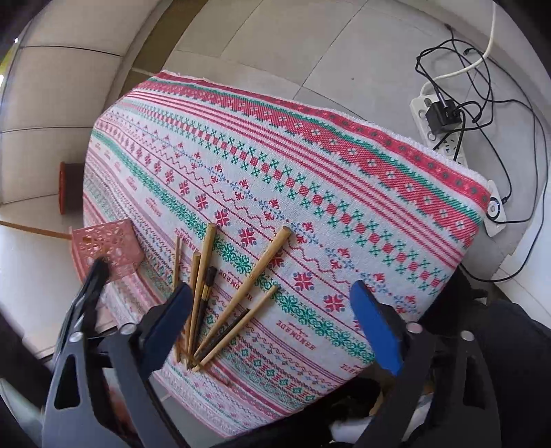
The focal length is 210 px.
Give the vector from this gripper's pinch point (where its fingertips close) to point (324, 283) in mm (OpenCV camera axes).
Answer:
(36, 3, 14)

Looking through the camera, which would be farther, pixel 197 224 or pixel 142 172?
pixel 142 172

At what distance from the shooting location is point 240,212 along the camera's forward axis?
0.548ft

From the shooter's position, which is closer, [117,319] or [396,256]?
[396,256]

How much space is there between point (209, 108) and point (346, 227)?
0.15m

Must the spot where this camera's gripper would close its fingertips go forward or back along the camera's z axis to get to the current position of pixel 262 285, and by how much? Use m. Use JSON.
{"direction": "forward", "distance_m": 0.041}

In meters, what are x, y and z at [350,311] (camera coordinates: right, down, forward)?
(0.057, 0.060, 0.137)

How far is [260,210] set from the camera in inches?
6.23

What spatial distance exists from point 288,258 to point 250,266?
36 millimetres

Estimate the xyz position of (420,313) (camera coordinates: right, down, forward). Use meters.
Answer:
(0.106, 0.061, 0.114)

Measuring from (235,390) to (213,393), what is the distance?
0.229 ft

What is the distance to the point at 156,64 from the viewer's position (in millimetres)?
572

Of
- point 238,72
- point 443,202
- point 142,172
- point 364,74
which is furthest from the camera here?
point 238,72

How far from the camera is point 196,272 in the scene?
0.649 ft

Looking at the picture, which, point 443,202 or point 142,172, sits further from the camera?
point 142,172

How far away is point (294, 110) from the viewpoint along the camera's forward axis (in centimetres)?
15.1

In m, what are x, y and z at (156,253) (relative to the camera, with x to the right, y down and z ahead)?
(-0.146, 0.032, 0.240)

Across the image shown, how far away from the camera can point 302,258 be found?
0.15 meters

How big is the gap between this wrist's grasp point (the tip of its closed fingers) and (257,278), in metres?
0.04

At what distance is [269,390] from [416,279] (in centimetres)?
20.2

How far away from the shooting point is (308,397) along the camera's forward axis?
0.17m

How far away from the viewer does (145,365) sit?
5.5 centimetres

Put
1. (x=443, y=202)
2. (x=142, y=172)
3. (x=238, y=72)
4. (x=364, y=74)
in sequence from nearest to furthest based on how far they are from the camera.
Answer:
(x=443, y=202) < (x=142, y=172) < (x=364, y=74) < (x=238, y=72)

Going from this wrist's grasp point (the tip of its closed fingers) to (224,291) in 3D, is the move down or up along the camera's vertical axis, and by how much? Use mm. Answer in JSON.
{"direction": "down", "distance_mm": 25}

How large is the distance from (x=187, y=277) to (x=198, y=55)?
0.66 meters

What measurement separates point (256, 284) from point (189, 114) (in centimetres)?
17.2

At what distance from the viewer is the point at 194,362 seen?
0.813 feet
